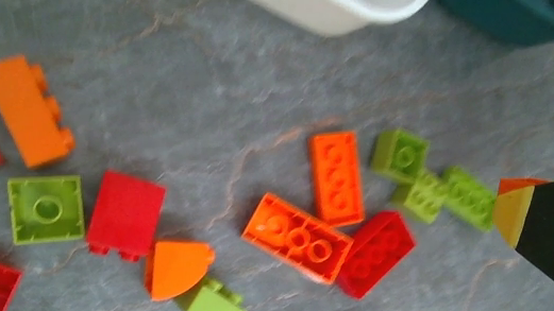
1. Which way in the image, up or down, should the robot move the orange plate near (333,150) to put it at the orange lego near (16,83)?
up
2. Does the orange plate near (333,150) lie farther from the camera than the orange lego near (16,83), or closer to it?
farther
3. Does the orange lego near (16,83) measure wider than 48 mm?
no
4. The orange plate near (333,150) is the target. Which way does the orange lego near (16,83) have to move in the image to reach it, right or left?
right
